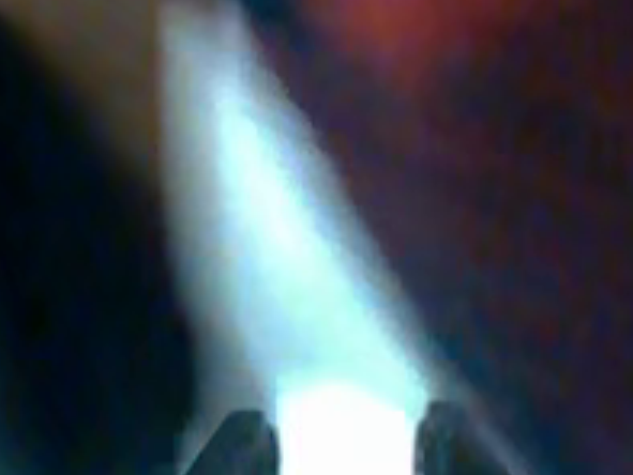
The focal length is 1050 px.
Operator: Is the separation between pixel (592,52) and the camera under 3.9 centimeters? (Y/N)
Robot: N
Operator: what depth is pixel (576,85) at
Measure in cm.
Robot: 9.7 centimeters
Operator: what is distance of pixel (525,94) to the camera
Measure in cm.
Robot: 9.7 centimeters
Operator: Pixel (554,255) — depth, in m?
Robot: 0.102 meters
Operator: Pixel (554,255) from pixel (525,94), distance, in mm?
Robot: 16 millimeters
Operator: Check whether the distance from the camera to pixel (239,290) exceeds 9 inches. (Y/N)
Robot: N
